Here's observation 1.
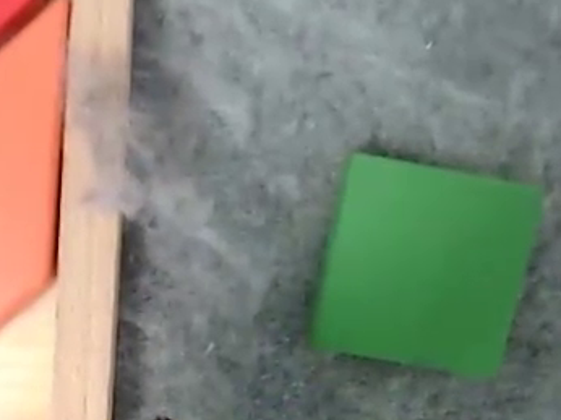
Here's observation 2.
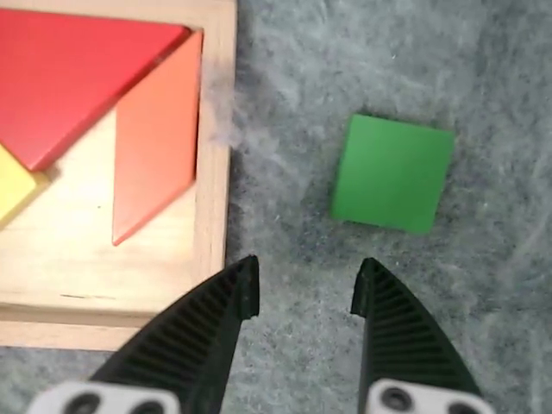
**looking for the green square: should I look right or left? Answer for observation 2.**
right

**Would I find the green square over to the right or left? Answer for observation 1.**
right

